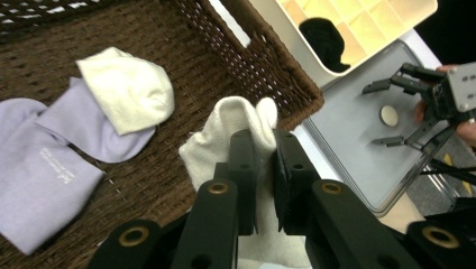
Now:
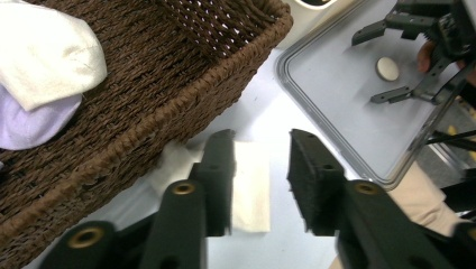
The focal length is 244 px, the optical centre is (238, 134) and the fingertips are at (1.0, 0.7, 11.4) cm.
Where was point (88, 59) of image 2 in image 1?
[164, 99]
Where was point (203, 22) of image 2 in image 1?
[252, 78]
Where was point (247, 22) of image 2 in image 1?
[289, 92]
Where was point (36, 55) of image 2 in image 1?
[131, 96]
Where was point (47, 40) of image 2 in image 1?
[139, 85]
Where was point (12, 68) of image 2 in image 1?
[116, 105]
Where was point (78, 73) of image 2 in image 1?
[156, 109]
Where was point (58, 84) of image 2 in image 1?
[144, 118]
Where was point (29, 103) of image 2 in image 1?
[124, 130]
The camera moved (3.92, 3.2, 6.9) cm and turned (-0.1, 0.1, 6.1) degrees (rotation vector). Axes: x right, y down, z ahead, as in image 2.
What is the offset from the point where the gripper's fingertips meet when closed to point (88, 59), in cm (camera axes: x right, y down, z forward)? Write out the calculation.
In image 1: (164, 99)
Lens distortion: small
Corrected for the turn = (164, 99) rotated by (0.1, -0.1, -6.1) degrees = (160, 107)
Parallax in x = 160 - 88 = 72 px
Pixels from centre = 160 - 238 = -78 px
Depth = (focal length · move right - pixels from centre · move ahead) / parallax = (244 · 3.92 - (-78) · 6.9) / 72 = (956.48 - (-538.2)) / 72 = 1494.68 / 72 = 20.8 cm
Right of the camera ≈ -13.0 cm
Down from the camera ≈ -6.4 cm
From the fingertips = (right, down, depth) - fingertips = (-13.0, -6.4, 20.8) - (1.0, 0.7, 11.4) = (-14.0, -7.1, 9.4) cm
Would closing now pinch that exact spot? no
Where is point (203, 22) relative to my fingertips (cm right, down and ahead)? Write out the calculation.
In image 1: (252, 78)
Lens distortion: small
Corrected for the turn = (252, 78) rotated by (0.1, -0.1, -6.1) degrees = (246, 76)
Parallax in y = 76 - 22 = 54 px
Pixels from centre = 76 - 134 = -58 px
Depth = (focal length · move down - pixels from centre · move ahead) / parallax = (244 · 3.2 - (-58) · 6.9) / 54 = (780.8 - (-400.2)) / 54 = 1181 / 54 = 21.9 cm
Right of the camera = (x - centre x) · depth / focal length = (203 - 238) · 21.9 / 244 = -3.1 cm
Down from the camera = (y - centre y) · depth / focal length = (22 - 134) · 21.9 / 244 = -10.1 cm
From the fingertips = (right, down, depth) - fingertips = (-3.1, -10.1, 21.9) - (1.0, 0.7, 11.4) = (-4.1, -10.8, 10.5) cm
Would closing now pinch that exact spot? no
